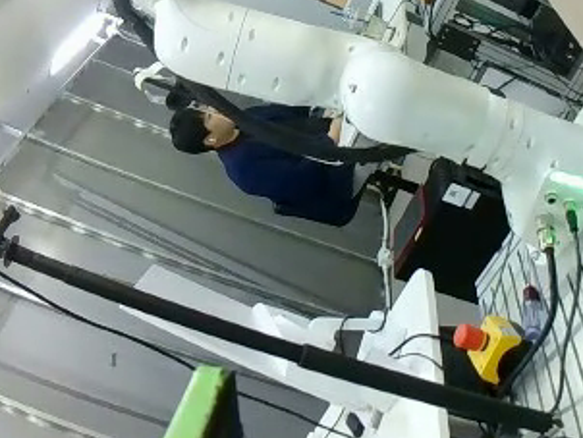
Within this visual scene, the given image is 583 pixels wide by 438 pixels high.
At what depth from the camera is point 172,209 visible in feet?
14.490

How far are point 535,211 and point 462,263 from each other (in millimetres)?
1605

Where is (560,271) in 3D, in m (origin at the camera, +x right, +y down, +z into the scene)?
(0.385, 0.079, 0.960)

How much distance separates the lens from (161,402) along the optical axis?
3593 mm

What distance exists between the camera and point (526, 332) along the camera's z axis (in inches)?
39.10

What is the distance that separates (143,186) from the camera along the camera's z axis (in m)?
4.464

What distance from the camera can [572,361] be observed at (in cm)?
84.9

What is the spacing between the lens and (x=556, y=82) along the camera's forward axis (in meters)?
2.285

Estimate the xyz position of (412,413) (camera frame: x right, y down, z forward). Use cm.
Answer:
(18.9, 31.6, 109.4)

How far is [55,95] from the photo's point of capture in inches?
182.74

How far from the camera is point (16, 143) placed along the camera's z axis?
4.319 m

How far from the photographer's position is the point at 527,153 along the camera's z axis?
940 mm

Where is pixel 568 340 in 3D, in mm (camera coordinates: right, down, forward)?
(363, 166, 875)
